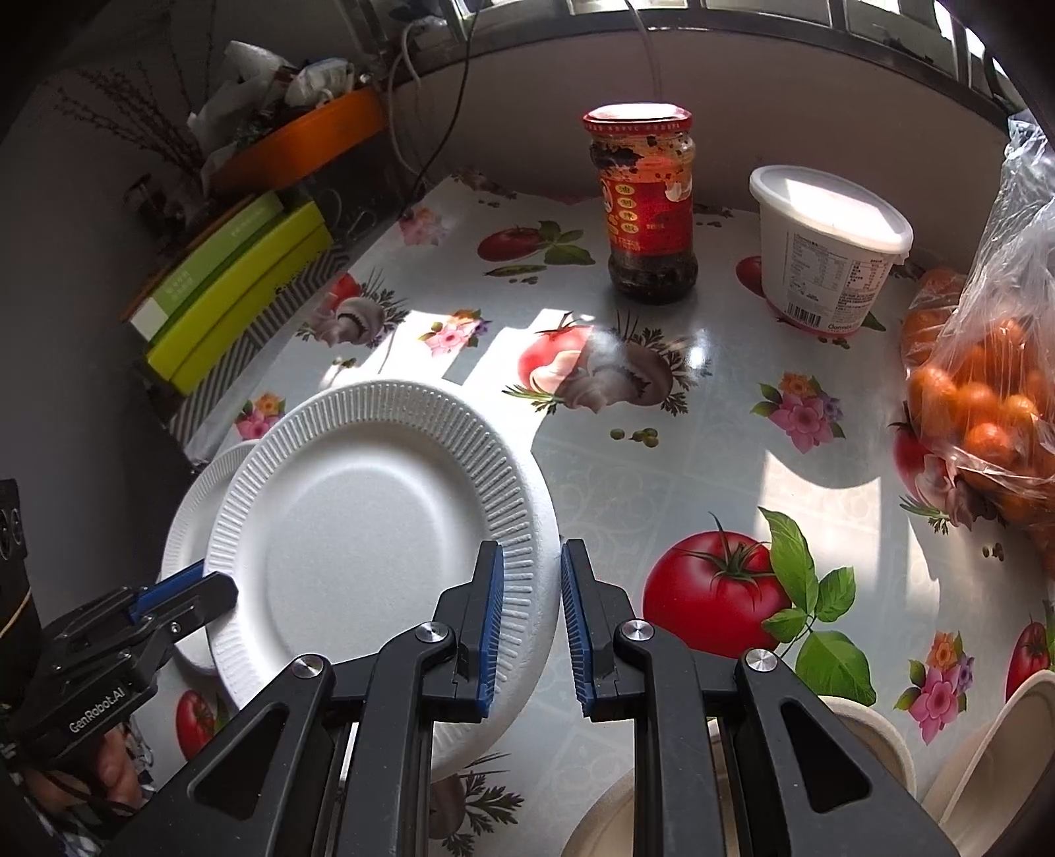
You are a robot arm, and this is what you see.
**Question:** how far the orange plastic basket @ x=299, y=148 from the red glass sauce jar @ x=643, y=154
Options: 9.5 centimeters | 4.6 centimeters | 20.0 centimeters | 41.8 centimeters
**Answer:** 41.8 centimeters

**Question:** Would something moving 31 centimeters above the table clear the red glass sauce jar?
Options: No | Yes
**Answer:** Yes

